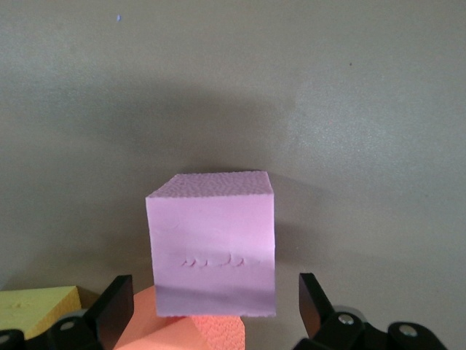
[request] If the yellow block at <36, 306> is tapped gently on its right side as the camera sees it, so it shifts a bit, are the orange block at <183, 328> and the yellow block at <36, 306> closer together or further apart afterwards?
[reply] further apart
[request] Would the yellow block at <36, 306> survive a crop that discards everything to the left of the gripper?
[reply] no
